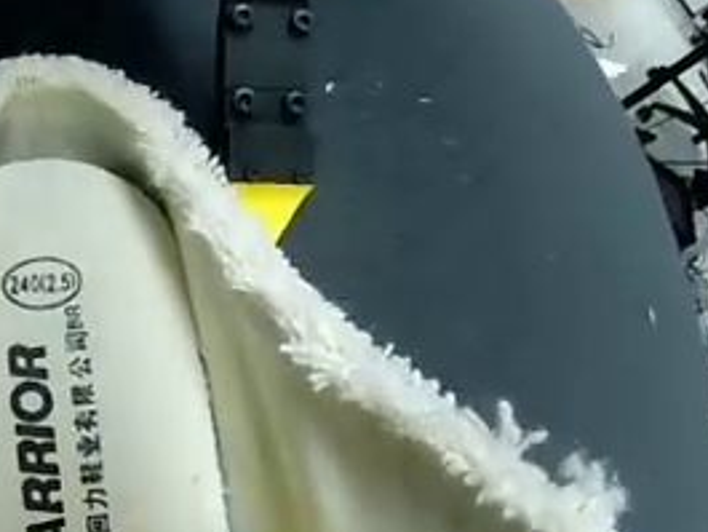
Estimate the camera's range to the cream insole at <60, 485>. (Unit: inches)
Approximately 4 inches.
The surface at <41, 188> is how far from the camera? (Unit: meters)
Approximately 0.11 meters.
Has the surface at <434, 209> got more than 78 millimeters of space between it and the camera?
Yes.
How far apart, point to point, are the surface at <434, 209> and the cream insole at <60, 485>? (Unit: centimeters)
Approximately 14 centimeters.
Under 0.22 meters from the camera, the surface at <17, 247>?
Yes.
